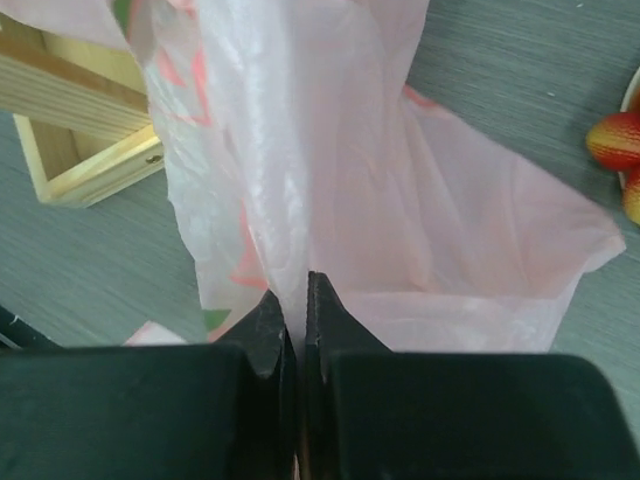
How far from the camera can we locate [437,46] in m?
0.339

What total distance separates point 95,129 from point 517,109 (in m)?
0.306

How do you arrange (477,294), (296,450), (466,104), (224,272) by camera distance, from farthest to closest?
(466,104) → (477,294) → (224,272) → (296,450)

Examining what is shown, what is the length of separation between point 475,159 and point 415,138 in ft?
0.147

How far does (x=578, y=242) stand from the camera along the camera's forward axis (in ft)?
1.007

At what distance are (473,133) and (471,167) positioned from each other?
1.42 inches

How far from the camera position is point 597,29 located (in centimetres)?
30.8

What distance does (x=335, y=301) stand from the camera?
11.3cm

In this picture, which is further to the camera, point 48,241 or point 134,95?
point 48,241

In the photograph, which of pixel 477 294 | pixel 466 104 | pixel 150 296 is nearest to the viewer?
pixel 477 294

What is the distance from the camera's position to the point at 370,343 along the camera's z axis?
8.6cm

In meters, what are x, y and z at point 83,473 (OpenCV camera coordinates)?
(-0.015, 0.015, 0.029)

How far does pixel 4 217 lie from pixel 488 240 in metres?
0.467

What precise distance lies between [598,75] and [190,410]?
363 millimetres

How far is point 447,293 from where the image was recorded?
30.2cm

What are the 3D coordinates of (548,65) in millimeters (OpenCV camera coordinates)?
(160, -122, 317)

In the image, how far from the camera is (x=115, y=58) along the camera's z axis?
0.416 m

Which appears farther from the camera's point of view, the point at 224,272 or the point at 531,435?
the point at 224,272

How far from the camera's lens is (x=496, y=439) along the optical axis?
0.101ft

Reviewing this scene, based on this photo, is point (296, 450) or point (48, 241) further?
point (48, 241)

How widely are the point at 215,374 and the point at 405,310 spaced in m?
0.270

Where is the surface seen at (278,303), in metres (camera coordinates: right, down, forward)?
(-0.010, 0.015, 0.110)

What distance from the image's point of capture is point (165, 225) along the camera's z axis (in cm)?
40.8
